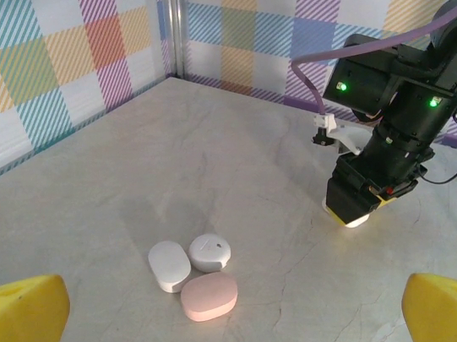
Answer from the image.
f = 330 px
(1) What gripper opening do I need for the charging case seen at <168, 260>, in mm?
Solution: It measures about 39 mm.
(2) what is distance of the charging case seen at <168, 260> to the camera
Report lengths in mm.
Solution: About 366 mm from the camera.
(3) What's the depth of the pink case seen at <208, 295> in this frame, in mm?
Solution: The pink case seen at <208, 295> sits about 334 mm away.
(4) How much jaw opening does the pink case seen at <208, 295> require, in mm?
Solution: 57 mm
